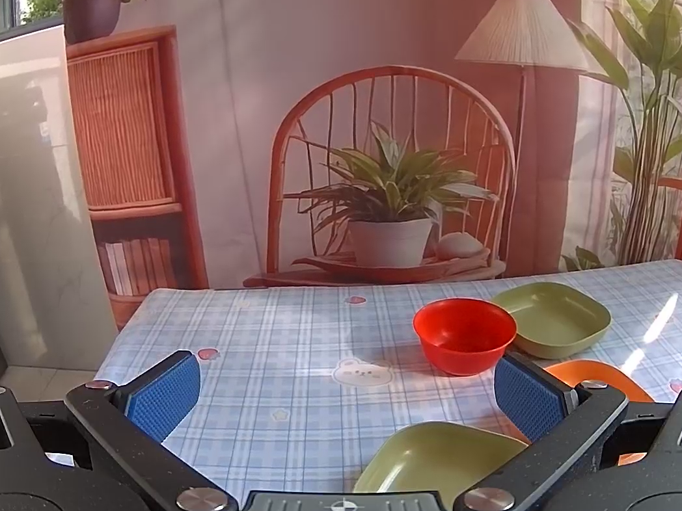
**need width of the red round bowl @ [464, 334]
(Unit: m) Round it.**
0.11 m wide.

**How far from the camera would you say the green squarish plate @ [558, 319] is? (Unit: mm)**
Around 610 mm.

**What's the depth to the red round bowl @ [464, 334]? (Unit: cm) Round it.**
That's 57 cm.

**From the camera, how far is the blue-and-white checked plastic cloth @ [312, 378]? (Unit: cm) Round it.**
Depth: 54 cm.

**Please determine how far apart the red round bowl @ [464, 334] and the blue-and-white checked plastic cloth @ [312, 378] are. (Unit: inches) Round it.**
About 7 in.

